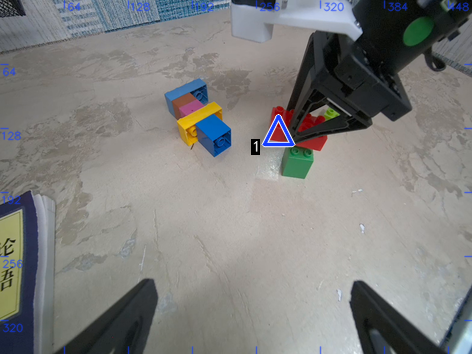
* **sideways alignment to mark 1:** right by 25 millimetres
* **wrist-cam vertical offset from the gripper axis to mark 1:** up by 28 millimetres
